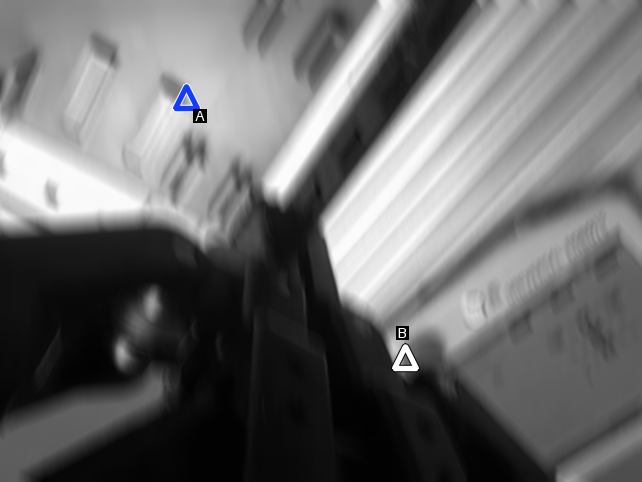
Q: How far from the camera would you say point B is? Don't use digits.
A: Four hundred fifty-one millimetres
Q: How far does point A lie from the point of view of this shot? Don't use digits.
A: Three hundred ninety-two millimetres
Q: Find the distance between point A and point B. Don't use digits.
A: Two hundred thirty-three millimetres
